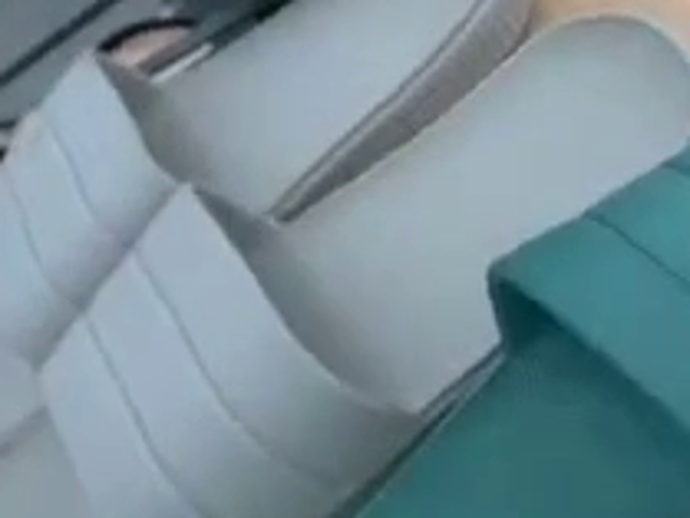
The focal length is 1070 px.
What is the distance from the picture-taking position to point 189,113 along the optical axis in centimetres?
40.6

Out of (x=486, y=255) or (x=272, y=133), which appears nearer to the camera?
(x=486, y=255)

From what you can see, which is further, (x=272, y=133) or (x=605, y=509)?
(x=272, y=133)

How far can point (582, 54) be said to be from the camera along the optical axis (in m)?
0.308

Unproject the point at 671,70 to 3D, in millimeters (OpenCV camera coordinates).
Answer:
(89, -52, 286)

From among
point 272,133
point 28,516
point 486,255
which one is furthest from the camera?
point 272,133

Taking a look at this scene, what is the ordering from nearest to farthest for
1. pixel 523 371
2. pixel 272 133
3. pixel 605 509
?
pixel 605 509 → pixel 523 371 → pixel 272 133

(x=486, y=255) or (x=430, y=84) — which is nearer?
(x=486, y=255)

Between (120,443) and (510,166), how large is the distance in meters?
0.127

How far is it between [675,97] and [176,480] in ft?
0.532

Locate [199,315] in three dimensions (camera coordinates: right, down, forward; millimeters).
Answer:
(-35, 15, 290)

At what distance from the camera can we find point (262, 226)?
1.110 feet

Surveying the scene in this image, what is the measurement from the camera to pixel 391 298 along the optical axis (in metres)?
0.303

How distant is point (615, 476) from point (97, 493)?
0.136 m

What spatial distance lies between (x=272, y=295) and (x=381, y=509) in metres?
0.071

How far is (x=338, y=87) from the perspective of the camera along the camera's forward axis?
0.373 m

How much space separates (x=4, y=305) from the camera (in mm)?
355

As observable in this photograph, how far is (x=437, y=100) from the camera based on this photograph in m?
0.360

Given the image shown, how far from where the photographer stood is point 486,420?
256mm

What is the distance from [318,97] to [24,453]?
0.473 feet

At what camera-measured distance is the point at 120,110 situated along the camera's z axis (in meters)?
0.370

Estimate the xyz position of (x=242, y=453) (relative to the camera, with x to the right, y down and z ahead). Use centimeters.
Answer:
(-2.3, 4.8, 27.0)

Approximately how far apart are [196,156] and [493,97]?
110 millimetres
